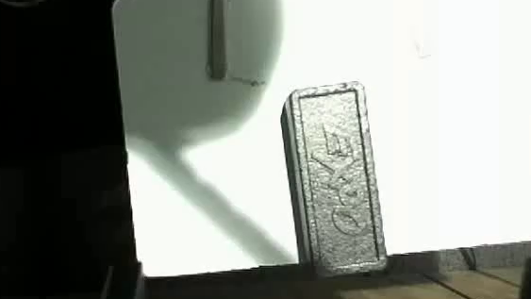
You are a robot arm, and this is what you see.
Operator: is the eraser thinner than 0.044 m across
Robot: no
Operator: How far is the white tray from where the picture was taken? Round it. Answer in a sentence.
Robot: The camera is 0.47 m from the white tray.
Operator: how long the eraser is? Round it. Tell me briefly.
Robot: Roughly 0.13 m.
